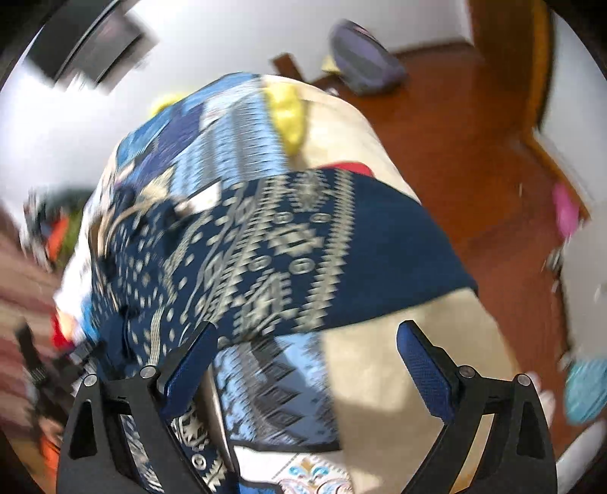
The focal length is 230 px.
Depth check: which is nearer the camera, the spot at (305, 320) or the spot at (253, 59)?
The spot at (305, 320)
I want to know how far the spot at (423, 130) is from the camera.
80.9 centimeters
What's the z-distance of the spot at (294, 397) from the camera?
11.5 centimeters
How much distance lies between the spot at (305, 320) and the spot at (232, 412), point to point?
8.6 centimeters
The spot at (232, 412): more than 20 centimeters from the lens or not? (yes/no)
No
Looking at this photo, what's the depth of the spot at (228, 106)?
30.8 centimeters
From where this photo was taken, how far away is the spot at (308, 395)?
11.3 centimeters
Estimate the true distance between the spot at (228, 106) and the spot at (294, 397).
39.4 centimeters
